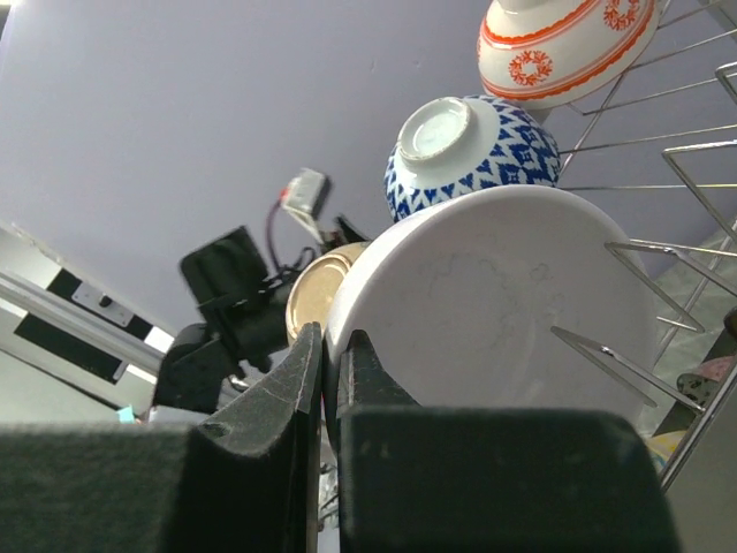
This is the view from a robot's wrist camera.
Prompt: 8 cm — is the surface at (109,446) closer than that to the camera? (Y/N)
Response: Y

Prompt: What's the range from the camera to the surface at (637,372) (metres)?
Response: approximately 0.16 m

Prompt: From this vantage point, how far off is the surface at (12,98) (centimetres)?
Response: approximately 70 cm

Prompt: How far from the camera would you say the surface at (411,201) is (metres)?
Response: approximately 0.30 m

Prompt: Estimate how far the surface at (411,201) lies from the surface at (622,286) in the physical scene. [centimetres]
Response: approximately 16 cm

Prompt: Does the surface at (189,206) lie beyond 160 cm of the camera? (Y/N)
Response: N

